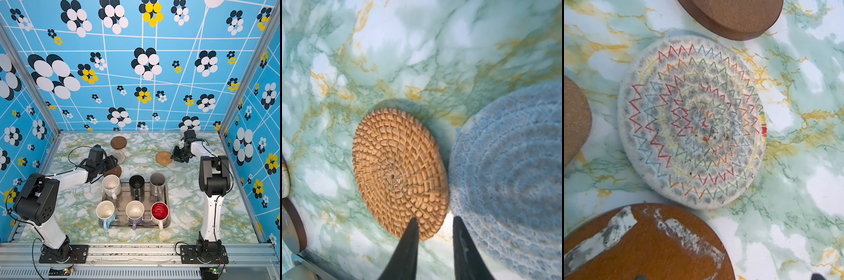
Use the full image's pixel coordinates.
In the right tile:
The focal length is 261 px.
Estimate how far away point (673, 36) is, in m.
0.177
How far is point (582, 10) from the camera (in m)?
0.150
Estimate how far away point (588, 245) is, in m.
0.121
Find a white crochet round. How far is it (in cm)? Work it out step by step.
Position in the image: (692, 124)
Opposite edges: (667, 198), (717, 43)
Span in the image = √((717 - 667)² + (198 - 43)²) = 163 px
Physical span ≈ 10.4 cm
Depth = focal length × physical span / span in the image = 261 × 10.4 / 163 = 16.7 cm
